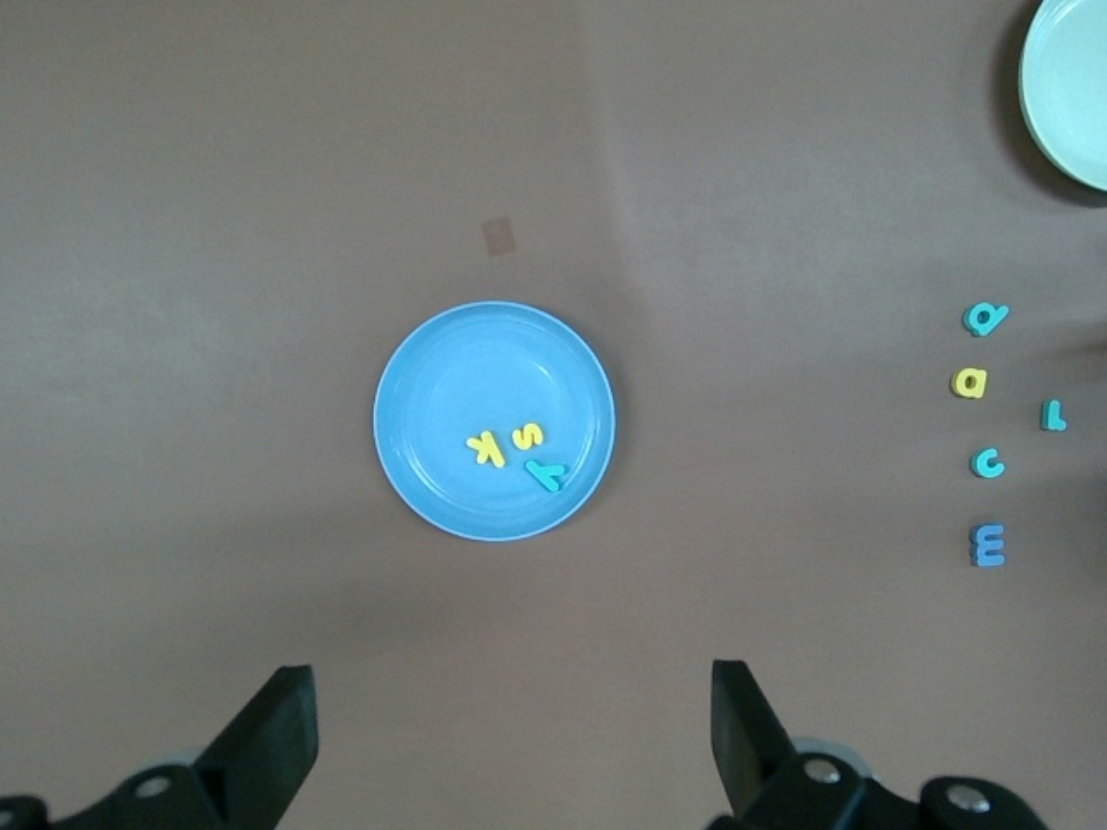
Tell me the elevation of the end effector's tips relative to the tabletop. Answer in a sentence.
To bring its tips level with the tabletop, the hand must descend 41.2 cm.
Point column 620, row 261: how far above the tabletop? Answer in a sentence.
Measured up from the tabletop, point column 620, row 261 is at 0.0 cm.
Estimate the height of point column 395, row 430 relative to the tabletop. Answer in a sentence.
Relative to the tabletop, the height of point column 395, row 430 is 1.5 cm.
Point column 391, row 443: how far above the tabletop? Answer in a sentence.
Measured up from the tabletop, point column 391, row 443 is at 1.7 cm.
